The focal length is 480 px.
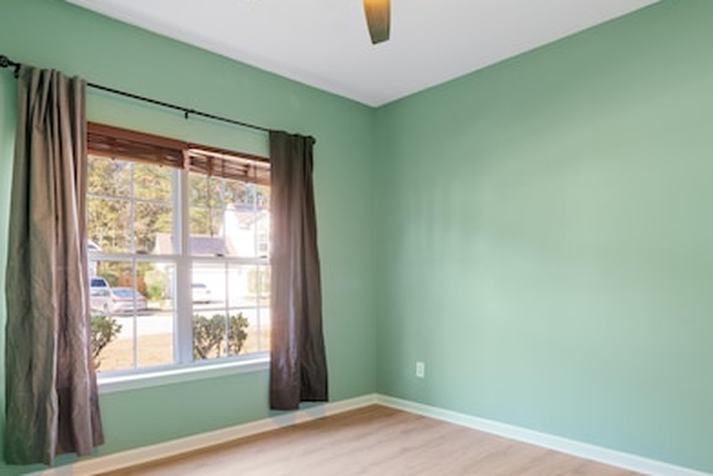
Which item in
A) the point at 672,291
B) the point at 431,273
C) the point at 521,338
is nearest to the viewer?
the point at 672,291

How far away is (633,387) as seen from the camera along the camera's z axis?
9.11ft

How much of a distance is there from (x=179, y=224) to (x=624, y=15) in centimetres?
316

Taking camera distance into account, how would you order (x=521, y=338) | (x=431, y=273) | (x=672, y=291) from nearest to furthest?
(x=672, y=291), (x=521, y=338), (x=431, y=273)

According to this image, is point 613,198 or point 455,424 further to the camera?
point 455,424

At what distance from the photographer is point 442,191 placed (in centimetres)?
403

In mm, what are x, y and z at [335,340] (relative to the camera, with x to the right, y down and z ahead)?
(-175, 907, 4160)

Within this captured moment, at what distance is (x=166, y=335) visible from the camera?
132 inches

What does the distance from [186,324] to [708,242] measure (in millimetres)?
3276

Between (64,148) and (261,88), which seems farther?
(261,88)

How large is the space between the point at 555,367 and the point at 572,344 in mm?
206

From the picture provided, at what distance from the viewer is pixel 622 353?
9.33ft

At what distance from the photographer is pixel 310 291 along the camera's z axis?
388cm

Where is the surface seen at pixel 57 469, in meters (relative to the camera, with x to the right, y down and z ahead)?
(-1.71, 1.33, 2.73)

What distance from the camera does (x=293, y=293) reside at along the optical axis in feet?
12.4

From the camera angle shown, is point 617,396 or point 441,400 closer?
point 617,396

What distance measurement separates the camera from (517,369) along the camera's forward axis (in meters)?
3.38

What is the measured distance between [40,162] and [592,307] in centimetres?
333

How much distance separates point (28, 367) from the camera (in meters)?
2.61

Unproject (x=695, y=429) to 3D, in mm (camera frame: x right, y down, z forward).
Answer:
(1888, 1068, 2513)

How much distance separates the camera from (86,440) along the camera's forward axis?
271 centimetres

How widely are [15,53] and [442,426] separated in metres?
3.64

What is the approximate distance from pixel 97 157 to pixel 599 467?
3637mm
